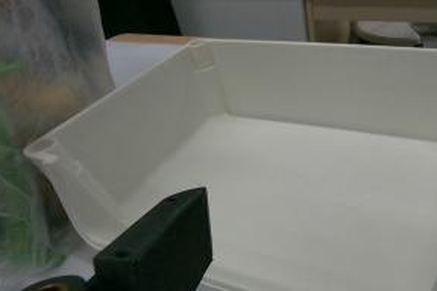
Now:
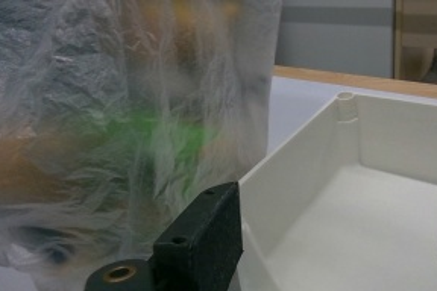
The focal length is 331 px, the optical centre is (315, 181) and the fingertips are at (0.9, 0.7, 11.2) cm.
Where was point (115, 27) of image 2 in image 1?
out of view
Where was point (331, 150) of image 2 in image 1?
[192, 100]
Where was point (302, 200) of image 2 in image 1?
[162, 149]
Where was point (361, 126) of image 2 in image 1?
[221, 73]
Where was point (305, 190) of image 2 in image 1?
[164, 138]
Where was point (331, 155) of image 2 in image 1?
[192, 105]
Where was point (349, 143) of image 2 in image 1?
[212, 92]
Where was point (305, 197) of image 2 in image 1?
[166, 146]
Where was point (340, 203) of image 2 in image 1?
[208, 150]
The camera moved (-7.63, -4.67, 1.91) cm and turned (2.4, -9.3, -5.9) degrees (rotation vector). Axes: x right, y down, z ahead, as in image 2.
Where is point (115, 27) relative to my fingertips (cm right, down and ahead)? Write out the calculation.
Same point in image 1: out of view, so can't triangulate
Depth ≈ 15.8 cm
Right of the camera ≈ -9.6 cm
Down from the camera ≈ -7.5 cm
Offset = (right, down, depth) - fingertips = (-9.6, -7.5, 15.8) - (0.9, 0.7, 11.2) = (-10.5, -8.2, 4.6) cm
Would the fingertips close on that exact spot? no
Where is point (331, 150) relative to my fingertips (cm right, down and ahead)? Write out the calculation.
Same point in image 1: (192, 100)
Lens distortion: small
Corrected for the turn = (192, 100) rotated by (-2.4, 9.3, 5.9) degrees = (259, 109)
Disparity in x = 259 - 331 = -72 px
Pixels from centre = 259 - 315 = -56 px
Depth = (focal length × move right - pixels from centre × move ahead) / disparity = (331 × (-7.63) - (-56) × 1.91) / (-72) = (-2525.53 - (-106.96)) / (-72) = -2418.57 / (-72) = 33.6 cm
Right of the camera = (x - centre x) × depth / focal length = (331 - 315) × 33.6 / 331 = 1.6 cm
Down from the camera = (y - centre y) × depth / focal length = (150 - 181) × 33.6 / 331 = -3.1 cm
Offset = (right, down, depth) - fingertips = (1.6, -3.1, 33.6) - (0.9, 0.7, 11.2) = (0.7, -3.8, 22.4) cm
Would the fingertips close on that exact spot? no
